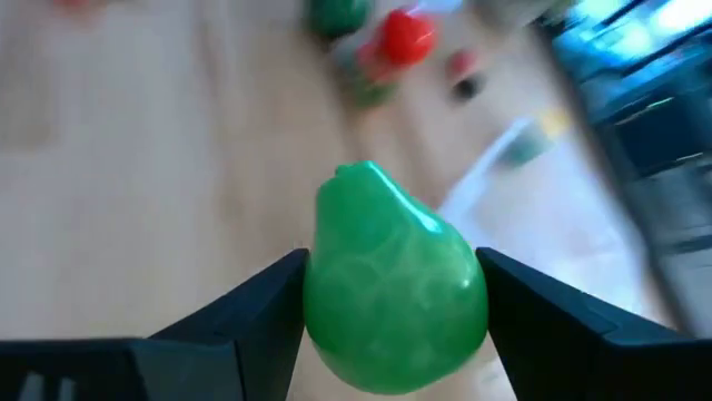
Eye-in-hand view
Operator: Which is at less depth: the point at (327, 159) or the green pear at (396, 295)?
Robot: green pear at (396, 295)
Operator: How far into the scene is the point at (229, 130), counting from the camera (centimetres)? No need to be exact.
Robot: 25
Operator: Checking: how far is the point at (388, 195) from my camera right now (centimetres)? No need to be exact.
Robot: 9
